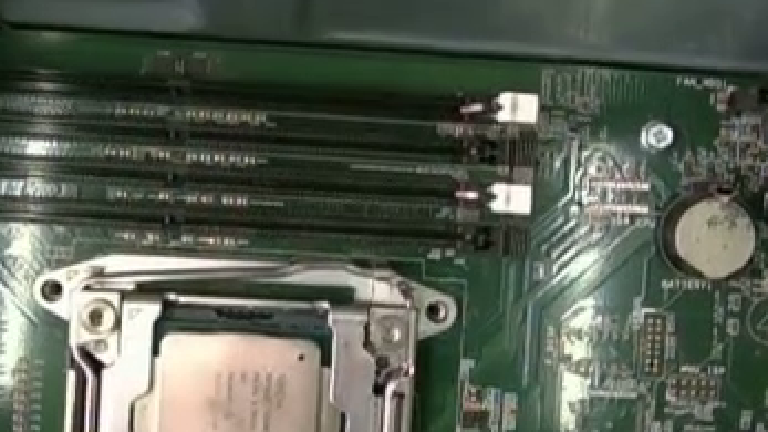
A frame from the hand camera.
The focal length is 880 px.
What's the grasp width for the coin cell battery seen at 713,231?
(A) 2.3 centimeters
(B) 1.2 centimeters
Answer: (A) 2.3 centimeters
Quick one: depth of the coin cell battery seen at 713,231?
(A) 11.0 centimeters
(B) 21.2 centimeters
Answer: (B) 21.2 centimeters
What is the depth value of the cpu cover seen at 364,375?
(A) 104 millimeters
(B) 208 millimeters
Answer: (B) 208 millimeters
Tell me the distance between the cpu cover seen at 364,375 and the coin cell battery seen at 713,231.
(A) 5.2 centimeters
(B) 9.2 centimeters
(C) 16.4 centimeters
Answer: (B) 9.2 centimeters
